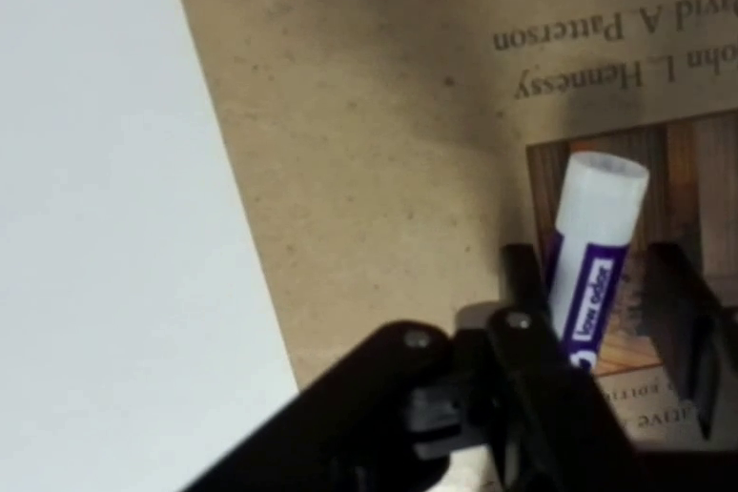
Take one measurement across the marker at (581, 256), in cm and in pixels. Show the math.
Actual size ≈ 1.6 cm
Edges: (550, 249), (620, 267)
Size in the image = √((620 − 550)² + (267 − 249)²) = 72 px
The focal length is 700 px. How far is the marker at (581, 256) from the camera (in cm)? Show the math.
Distance = focal length × actual size / size in the image = 700 × 1.6 / 72 = 15.6 cm
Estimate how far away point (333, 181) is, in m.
0.164
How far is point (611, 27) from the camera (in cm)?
15.7
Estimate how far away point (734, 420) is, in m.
0.111
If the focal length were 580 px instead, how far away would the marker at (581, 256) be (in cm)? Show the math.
Distance = focal length × actual size / size in the image = 580 × 1.6 / 72 = 12.9 cm
